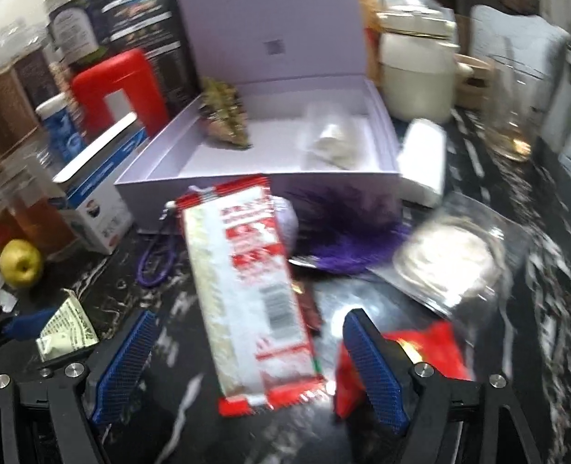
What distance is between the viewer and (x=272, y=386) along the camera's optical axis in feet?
0.44

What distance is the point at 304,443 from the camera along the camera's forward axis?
11.4cm

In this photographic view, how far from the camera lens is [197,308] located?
179mm

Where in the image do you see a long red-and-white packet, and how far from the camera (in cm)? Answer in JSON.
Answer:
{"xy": [250, 300], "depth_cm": 14.7}

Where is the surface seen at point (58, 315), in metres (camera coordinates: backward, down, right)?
(-0.148, 0.061, -0.159)

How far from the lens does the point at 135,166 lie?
0.23 metres

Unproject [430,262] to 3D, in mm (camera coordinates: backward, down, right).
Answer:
(-164, 19, 93)

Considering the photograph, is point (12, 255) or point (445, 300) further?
point (12, 255)

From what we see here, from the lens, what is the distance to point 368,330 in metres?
0.10

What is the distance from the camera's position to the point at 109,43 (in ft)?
0.87

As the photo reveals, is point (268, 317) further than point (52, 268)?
No

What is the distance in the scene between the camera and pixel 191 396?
136 mm

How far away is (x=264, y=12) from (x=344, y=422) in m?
0.39

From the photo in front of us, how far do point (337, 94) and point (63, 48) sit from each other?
0.34 meters

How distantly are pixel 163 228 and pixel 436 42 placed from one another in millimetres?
342

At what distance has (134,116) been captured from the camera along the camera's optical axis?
23.7 centimetres

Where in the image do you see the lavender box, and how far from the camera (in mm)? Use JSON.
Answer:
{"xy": [332, 186], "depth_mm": 174}

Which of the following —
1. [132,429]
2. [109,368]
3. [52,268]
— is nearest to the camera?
[109,368]

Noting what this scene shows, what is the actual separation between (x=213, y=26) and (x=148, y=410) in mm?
401
